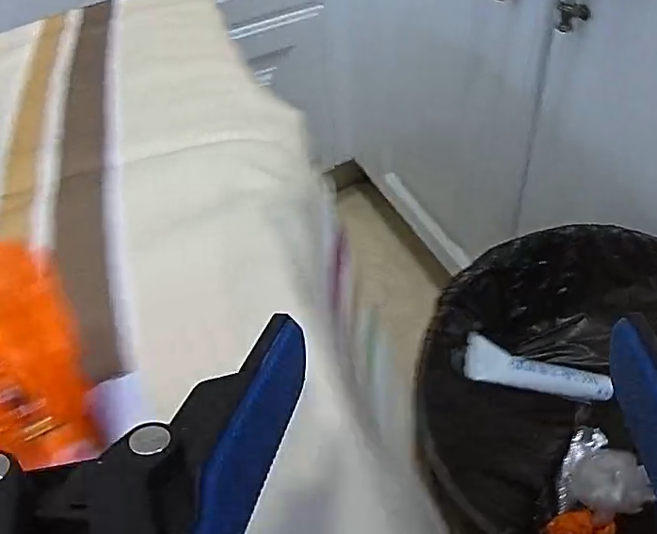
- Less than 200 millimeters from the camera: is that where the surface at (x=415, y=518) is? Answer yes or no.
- Yes.
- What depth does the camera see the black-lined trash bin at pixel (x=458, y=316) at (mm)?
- About 414 millimeters.
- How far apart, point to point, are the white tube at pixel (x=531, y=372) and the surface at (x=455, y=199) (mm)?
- About 374 millimeters.
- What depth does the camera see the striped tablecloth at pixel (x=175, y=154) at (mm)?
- About 256 millimeters.
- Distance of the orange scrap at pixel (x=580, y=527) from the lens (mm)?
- About 381 millimeters.
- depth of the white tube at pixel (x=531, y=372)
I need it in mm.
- About 416 millimeters.
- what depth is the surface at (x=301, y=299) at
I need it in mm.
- About 201 millimeters.
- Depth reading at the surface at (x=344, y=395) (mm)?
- About 179 millimeters.
